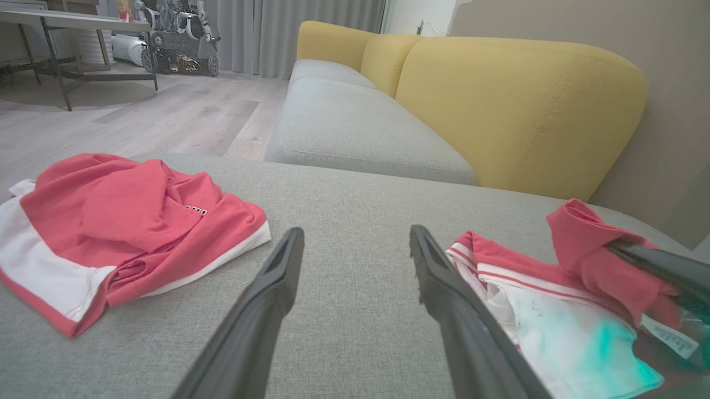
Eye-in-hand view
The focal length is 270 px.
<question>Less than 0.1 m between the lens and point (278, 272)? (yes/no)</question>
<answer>Yes</answer>
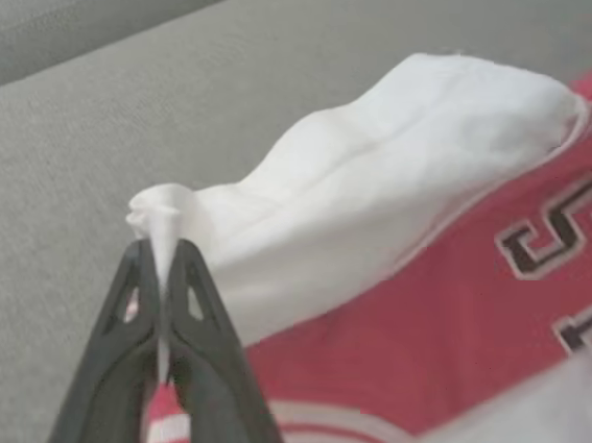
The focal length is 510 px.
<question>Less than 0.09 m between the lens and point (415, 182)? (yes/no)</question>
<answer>No</answer>
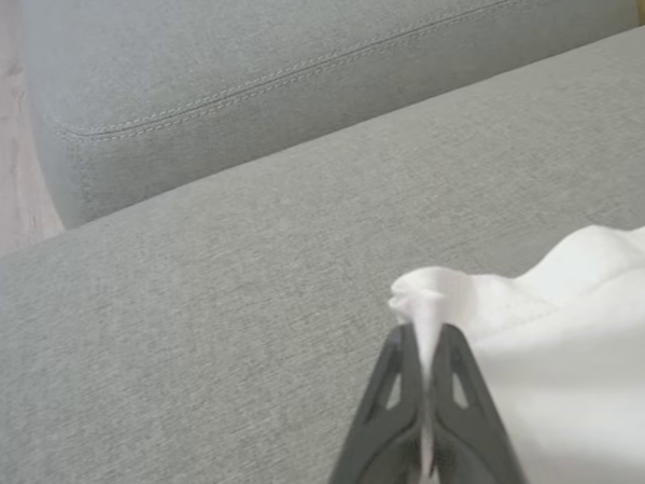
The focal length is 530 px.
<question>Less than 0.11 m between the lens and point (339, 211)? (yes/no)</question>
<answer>No</answer>
